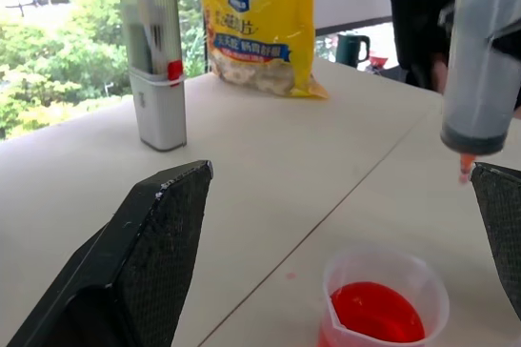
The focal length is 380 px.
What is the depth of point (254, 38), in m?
0.599
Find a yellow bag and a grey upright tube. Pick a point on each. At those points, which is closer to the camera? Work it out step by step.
Yellow bag: at (255, 3), depth: about 57.4 cm
Grey upright tube: at (155, 66), depth: about 43.0 cm
Depths: 43.0 < 57.4
Answer: grey upright tube
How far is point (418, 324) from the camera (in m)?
0.235
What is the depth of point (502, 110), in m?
0.200
